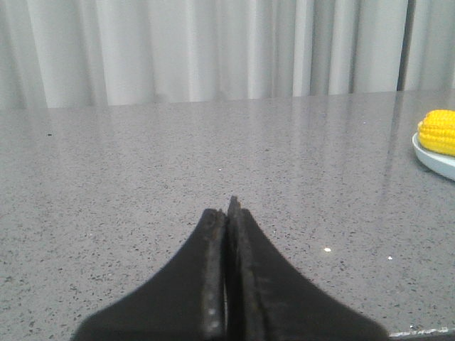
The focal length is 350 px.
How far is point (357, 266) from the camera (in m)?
0.244
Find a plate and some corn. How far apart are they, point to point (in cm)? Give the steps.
Plate: at (441, 163), depth ≈ 36.4 cm
Corn: at (436, 128), depth ≈ 41.1 cm
Gap in the image plane ≈ 4.6 cm
Depth gap = 41.1 - 36.4 = 4.7 cm
Total distance = sqrt(gap in the image plane^2 + depth gap^2) = sqrt(4.6^2 + 4.7^2) = 6.6 cm
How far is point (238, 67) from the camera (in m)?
0.783
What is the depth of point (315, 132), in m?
0.537
